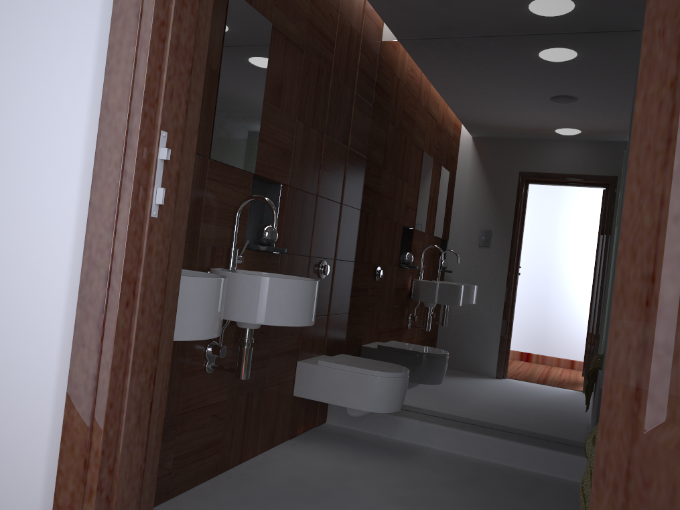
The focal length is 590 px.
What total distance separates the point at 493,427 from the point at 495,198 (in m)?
1.27

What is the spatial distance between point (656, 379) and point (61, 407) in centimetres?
90

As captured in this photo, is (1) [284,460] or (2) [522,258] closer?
(1) [284,460]

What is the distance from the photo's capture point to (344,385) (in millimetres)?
2944

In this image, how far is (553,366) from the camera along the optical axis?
3.16m

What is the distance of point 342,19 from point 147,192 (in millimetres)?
2489

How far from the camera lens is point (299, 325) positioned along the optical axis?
2.12 m

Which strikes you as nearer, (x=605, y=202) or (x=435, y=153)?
(x=605, y=202)

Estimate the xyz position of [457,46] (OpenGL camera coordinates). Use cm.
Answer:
(69, 121, -345)

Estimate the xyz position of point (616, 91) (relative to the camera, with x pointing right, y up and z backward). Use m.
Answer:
(1.45, 0.86, -3.11)

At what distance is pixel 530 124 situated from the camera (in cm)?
327

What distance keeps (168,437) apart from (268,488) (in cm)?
51

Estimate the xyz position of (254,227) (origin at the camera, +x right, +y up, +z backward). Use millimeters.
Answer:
(-398, 127, -2760)

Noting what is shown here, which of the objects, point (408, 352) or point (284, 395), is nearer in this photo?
point (284, 395)

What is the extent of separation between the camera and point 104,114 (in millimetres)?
928

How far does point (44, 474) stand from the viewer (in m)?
1.01

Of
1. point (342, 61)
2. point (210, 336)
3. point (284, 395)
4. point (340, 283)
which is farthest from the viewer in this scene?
point (340, 283)

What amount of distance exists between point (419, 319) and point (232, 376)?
133cm

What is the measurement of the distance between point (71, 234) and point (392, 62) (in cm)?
293

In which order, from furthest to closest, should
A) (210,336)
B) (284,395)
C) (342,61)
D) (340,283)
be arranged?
(340,283) → (342,61) → (284,395) → (210,336)

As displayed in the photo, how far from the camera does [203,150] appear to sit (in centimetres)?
216

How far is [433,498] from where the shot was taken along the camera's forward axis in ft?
8.24

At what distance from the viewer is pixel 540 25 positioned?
3.18m
